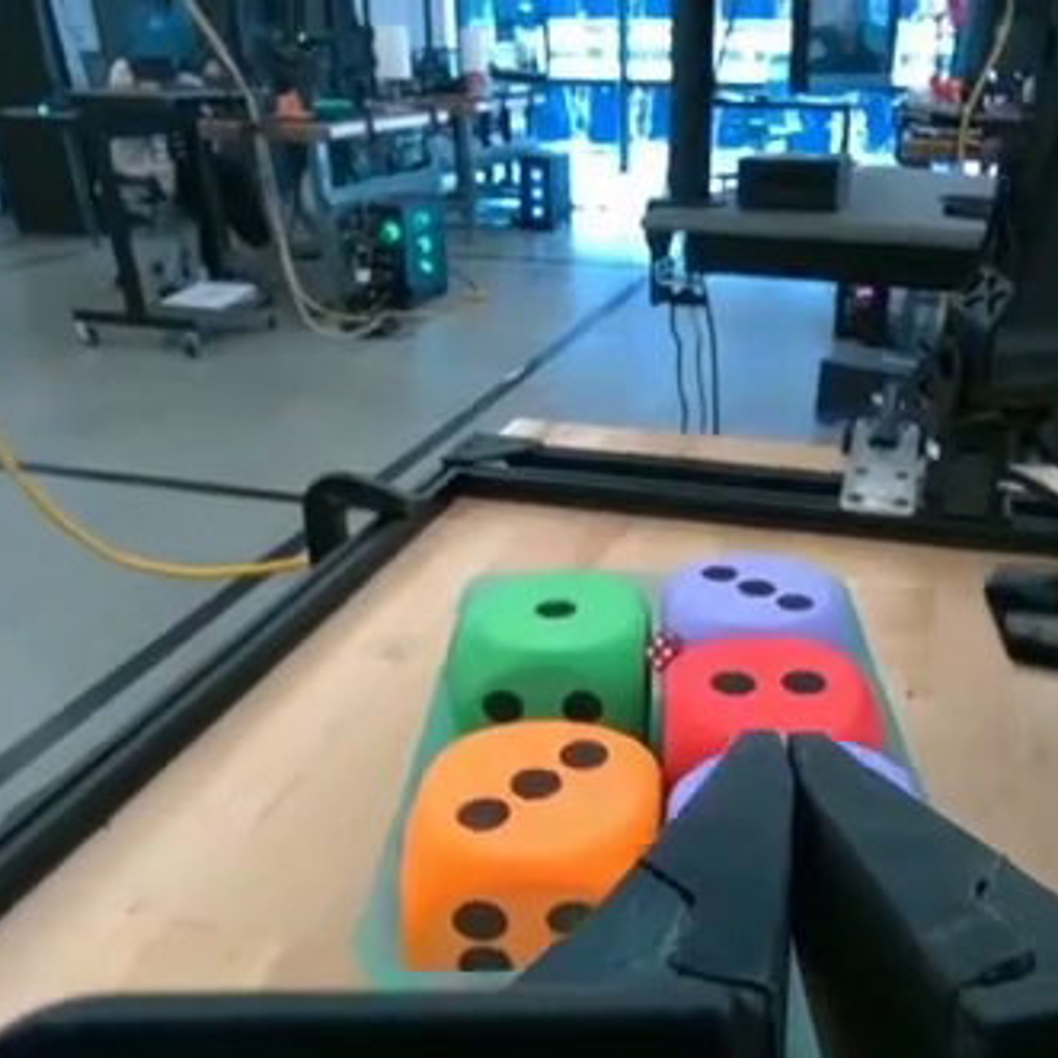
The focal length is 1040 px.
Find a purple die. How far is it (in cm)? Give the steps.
Pixel: (746, 592)
Edge pixels: (664, 596), (852, 604)
Size in the image = √((852 − 664)² + (604 − 596)²) = 188 px
Real size ≈ 8.4 cm
Depth = focal length × real size / size in the image = 1040 × 8.4 / 188 = 46.5 cm
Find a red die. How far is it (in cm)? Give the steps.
Pixel: (746, 682)
Edge pixels: (661, 721), (865, 679)
Size in the image = √((865 − 661)² + (721 − 679)²) = 208 px
Real size ≈ 8.0 cm
Depth = focal length × real size / size in the image = 1040 × 8.0 / 208 = 40.0 cm
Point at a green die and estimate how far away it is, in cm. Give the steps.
Pixel: (554, 624)
Edge pixels: (452, 650), (647, 654)
Size in the image = √((647 − 452)² + (654 − 650)²) = 195 px
Real size ≈ 8.1 cm
Depth = focal length × real size / size in the image = 1040 × 8.1 / 195 = 43.2 cm
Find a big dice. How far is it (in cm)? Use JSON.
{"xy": [538, 797], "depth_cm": 33.5}
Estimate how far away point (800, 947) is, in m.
0.09
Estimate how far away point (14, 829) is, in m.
0.42
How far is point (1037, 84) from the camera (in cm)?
56.8
